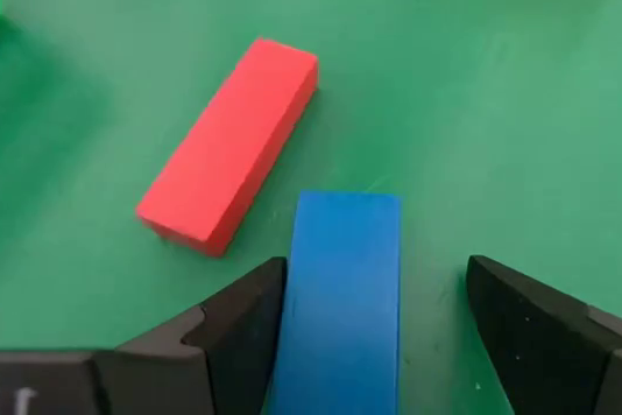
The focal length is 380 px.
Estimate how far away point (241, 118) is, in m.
0.11
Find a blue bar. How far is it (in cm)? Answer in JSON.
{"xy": [340, 304], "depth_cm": 8.8}
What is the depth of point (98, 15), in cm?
14.6
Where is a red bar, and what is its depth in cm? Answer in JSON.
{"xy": [232, 143], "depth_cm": 10.7}
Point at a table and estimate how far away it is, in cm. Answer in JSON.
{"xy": [548, 134], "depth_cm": 12.4}
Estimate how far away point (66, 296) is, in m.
0.10
